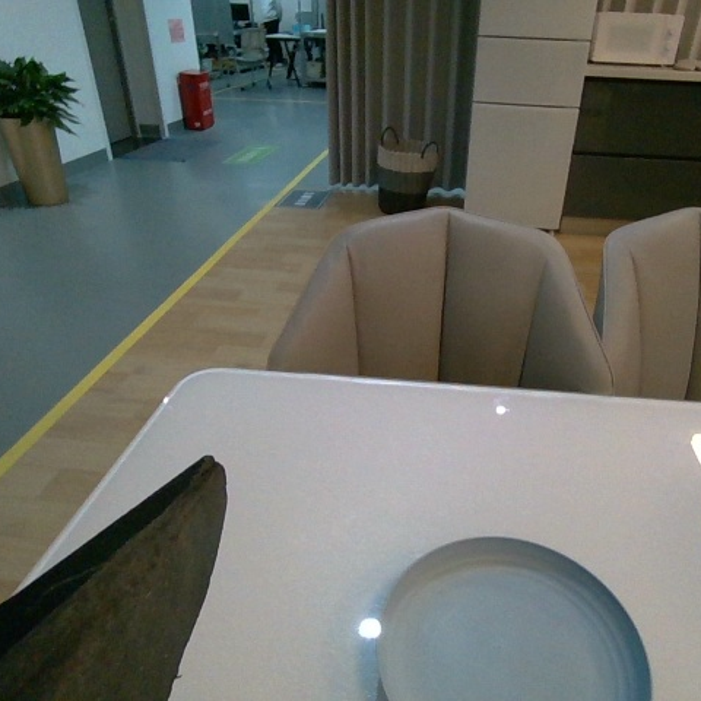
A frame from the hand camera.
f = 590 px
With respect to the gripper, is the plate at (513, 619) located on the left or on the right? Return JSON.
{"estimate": "right"}
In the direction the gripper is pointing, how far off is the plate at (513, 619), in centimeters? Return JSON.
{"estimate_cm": 21.8}
